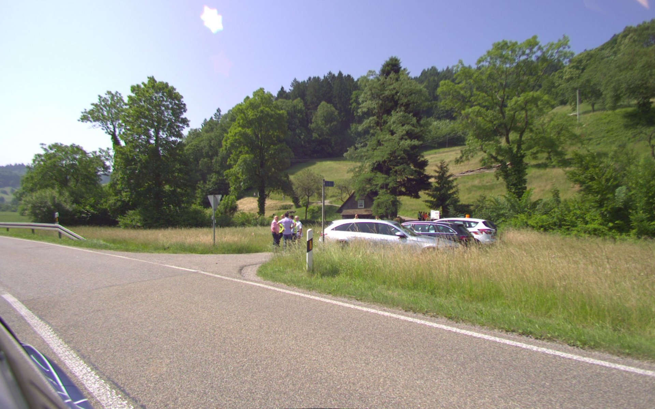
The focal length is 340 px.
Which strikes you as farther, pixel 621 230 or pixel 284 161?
pixel 284 161

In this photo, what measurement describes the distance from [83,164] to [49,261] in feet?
172

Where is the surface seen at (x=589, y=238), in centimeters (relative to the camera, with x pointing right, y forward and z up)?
(1692, 2156, -216)

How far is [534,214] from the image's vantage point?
2660 cm

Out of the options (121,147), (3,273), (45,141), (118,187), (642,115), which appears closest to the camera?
(3,273)

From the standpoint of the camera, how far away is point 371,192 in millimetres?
47754

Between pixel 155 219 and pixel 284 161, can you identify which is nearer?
pixel 155 219

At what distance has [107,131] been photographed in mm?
46231

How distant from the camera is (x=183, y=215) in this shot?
4139 centimetres

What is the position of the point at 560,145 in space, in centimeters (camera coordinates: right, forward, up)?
(2500, 3574, 588)

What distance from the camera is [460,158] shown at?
42.4m

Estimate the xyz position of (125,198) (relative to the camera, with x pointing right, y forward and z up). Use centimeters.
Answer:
(-2378, 4098, 61)

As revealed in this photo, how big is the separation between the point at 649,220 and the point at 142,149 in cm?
4678

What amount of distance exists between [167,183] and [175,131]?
23.7ft

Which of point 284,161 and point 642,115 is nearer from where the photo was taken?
point 284,161

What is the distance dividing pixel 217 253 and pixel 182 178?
33.4 metres

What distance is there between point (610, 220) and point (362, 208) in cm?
2820

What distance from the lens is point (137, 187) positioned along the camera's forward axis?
4188 cm

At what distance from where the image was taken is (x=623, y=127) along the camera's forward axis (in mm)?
66271

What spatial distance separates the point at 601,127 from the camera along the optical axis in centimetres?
7056

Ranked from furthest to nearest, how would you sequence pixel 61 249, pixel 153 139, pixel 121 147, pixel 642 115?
pixel 642 115, pixel 153 139, pixel 121 147, pixel 61 249

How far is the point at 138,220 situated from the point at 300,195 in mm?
33218

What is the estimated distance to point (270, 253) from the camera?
571 inches
